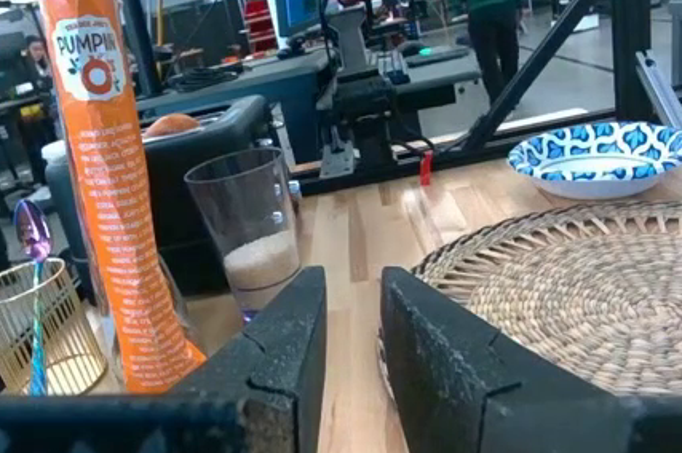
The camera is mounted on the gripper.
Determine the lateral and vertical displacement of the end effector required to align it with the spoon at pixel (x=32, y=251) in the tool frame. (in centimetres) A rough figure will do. Move 25 centimeters to the left and 14 centimeters down.
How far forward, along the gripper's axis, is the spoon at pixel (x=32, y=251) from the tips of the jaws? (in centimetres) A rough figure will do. The spoon at pixel (x=32, y=251) is 31 centimeters ahead.
